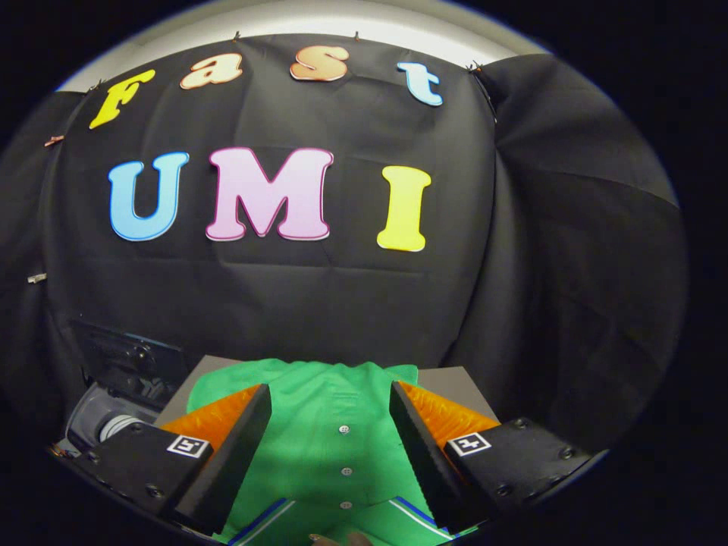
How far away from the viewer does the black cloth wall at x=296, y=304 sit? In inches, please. Somewhere near 28.3in.
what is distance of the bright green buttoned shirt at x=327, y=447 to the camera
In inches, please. The bright green buttoned shirt at x=327, y=447 sits about 5.7in away.
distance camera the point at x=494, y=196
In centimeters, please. Its depth is about 74.3cm.
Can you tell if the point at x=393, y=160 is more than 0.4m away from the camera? yes
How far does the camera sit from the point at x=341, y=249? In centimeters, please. It's 71.7cm away.
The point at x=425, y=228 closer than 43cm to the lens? no
